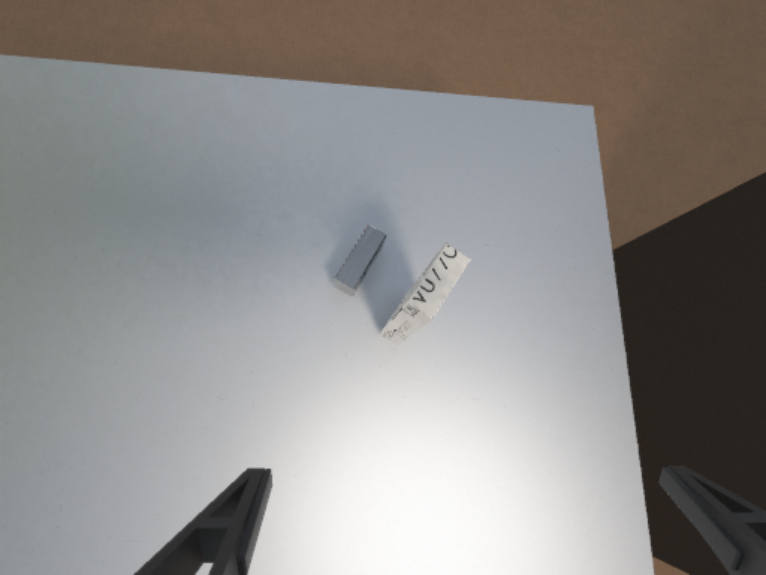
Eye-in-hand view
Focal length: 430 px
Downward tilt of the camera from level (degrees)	74
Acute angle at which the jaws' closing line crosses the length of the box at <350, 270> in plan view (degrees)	61
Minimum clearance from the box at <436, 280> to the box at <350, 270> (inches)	1.4
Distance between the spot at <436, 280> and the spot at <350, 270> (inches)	4.4
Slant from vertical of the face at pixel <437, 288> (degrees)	90
